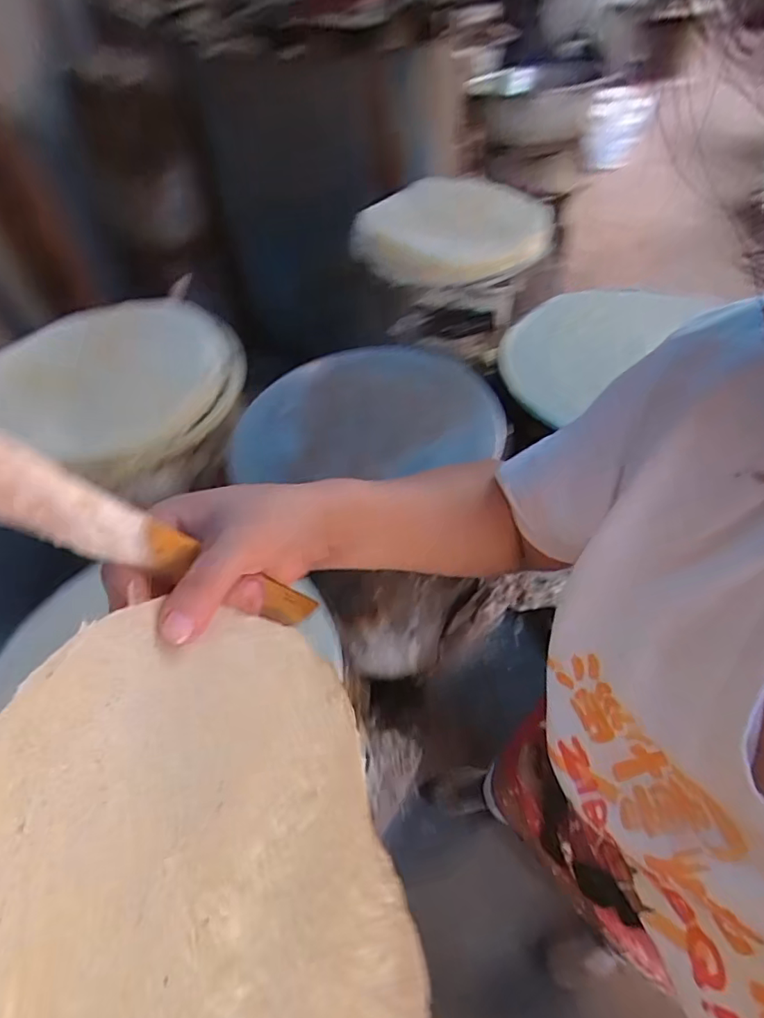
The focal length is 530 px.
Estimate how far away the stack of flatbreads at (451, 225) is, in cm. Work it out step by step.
Endpoints: (349, 232), (553, 232)
Actual span ≈ 43.3 cm
Span in pixels = 553 - 349 = 204 px
Distance = focal length × actual span / span in pixels = 530 × 43.3 / 204 = 112.5 cm
